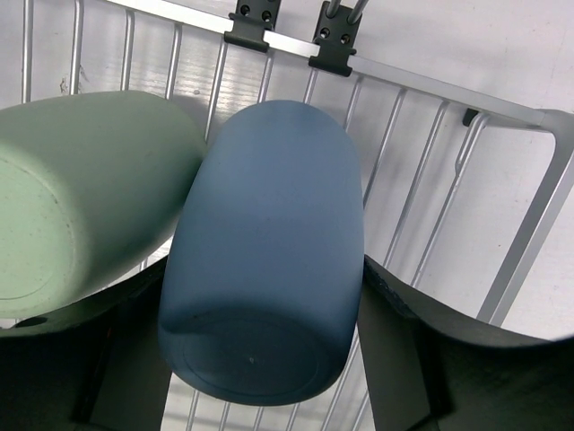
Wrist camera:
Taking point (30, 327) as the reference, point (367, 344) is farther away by 51 mm.
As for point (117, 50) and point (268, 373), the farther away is point (117, 50).
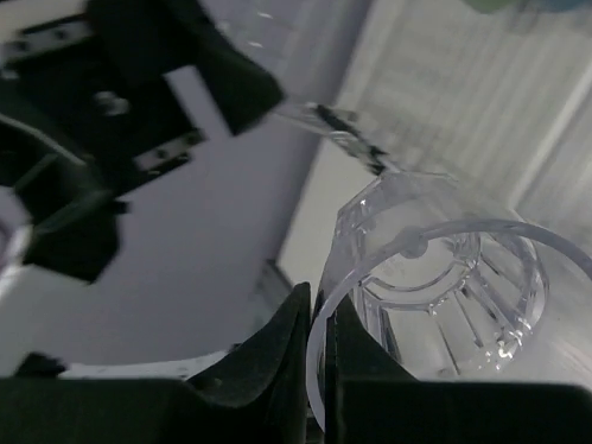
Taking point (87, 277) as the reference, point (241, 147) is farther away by 404 mm.
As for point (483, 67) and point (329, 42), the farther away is point (329, 42).
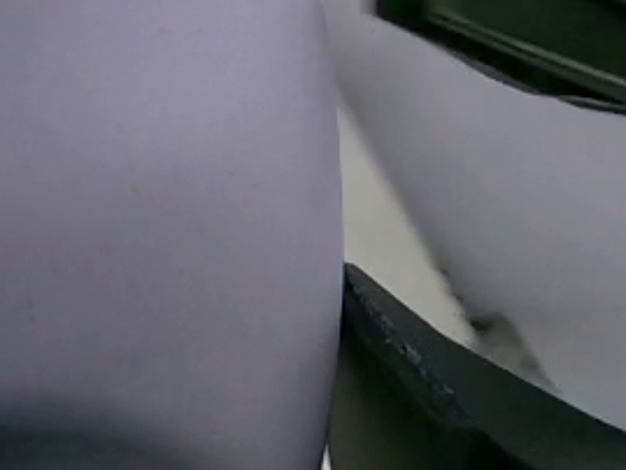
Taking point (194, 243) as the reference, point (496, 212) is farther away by 756 mm.
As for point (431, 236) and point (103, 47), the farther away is point (431, 236).
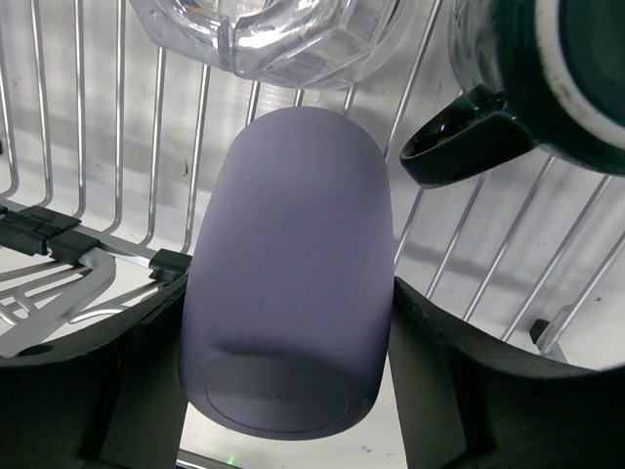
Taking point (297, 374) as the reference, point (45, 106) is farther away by 160 mm.
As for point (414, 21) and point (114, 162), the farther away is point (114, 162).
